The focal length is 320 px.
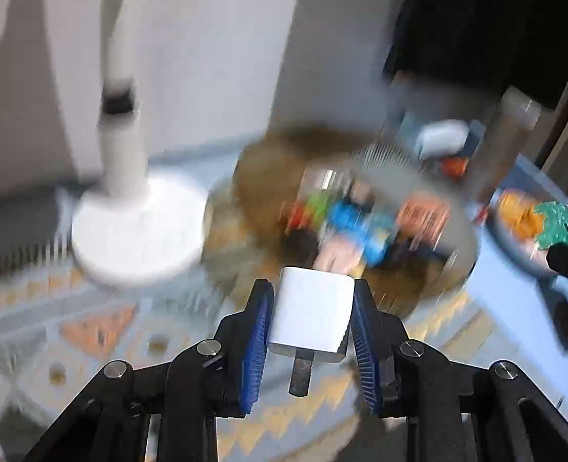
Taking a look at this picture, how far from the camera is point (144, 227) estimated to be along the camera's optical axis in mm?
299

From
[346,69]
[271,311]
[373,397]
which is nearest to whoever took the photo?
[373,397]

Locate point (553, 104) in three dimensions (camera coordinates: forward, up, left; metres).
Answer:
(0.641, 0.373, -0.821)

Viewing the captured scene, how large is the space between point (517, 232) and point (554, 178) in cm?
148.8

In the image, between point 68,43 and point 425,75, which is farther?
point 425,75

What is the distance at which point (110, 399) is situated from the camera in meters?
0.06

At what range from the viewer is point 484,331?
289mm

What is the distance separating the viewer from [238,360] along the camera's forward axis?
0.256 ft

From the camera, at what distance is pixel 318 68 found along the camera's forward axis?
0.39 metres

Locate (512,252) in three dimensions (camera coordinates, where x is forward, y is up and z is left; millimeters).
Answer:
(378, -38, -335)

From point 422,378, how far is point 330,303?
0.04 m

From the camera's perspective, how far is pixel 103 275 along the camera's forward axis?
25.6cm

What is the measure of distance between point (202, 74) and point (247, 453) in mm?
377

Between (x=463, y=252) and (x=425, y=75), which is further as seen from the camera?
(x=425, y=75)

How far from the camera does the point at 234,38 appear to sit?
1.022 feet

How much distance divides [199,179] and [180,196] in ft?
0.18

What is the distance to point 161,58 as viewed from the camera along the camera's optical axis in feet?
0.95

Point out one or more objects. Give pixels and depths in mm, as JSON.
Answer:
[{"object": "bowl", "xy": [255, 168], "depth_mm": 340}, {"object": "white charger", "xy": [312, 317], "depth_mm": 105}, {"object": "patterned cloth", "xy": [70, 343], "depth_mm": 216}, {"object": "white lamp", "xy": [126, 194], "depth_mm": 301}]
